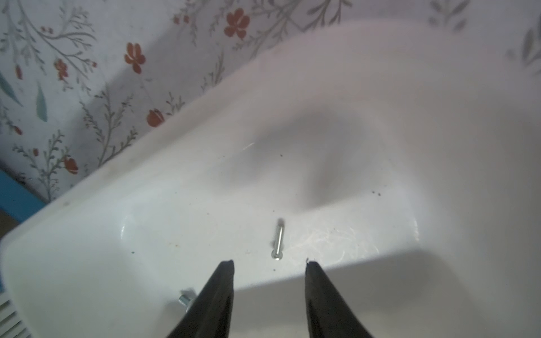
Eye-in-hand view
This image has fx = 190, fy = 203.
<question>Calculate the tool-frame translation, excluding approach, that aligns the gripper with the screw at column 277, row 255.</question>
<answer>5 millimeters right, 22 millimeters down</answer>
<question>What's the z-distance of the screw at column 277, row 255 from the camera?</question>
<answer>approximately 130 millimeters</answer>
